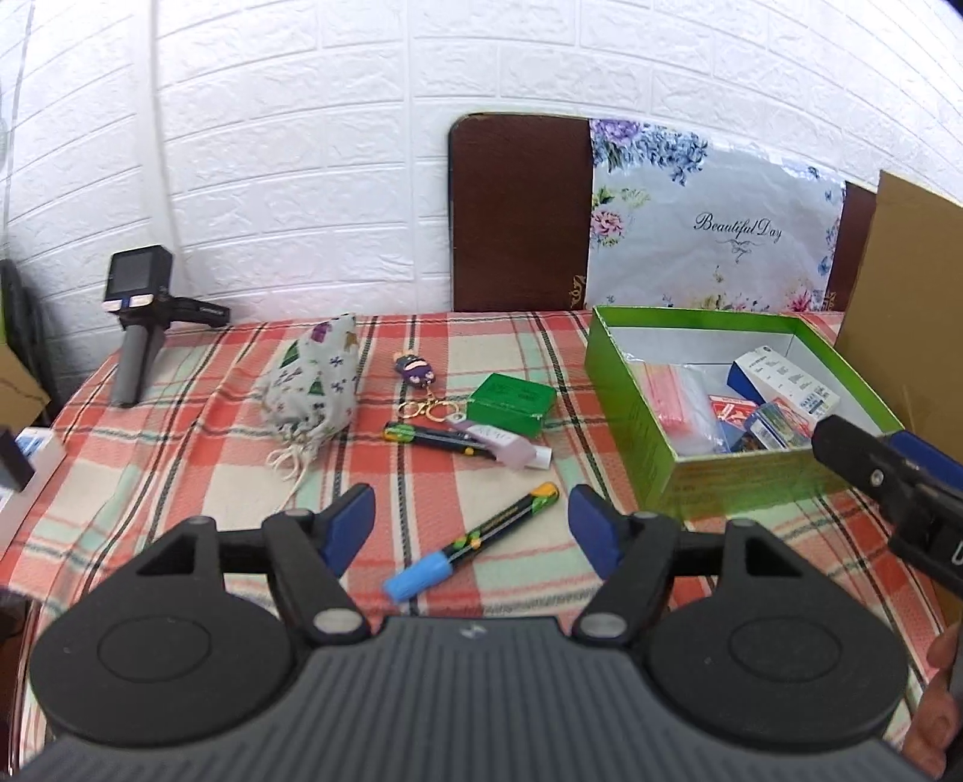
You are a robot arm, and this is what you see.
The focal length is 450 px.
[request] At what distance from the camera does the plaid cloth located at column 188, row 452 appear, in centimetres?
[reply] It's about 33.3 cm away.
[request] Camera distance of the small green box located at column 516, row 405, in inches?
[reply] Estimated at 13.4 in.
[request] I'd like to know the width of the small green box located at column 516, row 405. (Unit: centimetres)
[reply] Something like 6.0 cm.
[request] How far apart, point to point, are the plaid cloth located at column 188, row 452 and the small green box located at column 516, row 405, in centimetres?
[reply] Best guess: 28.3 cm.
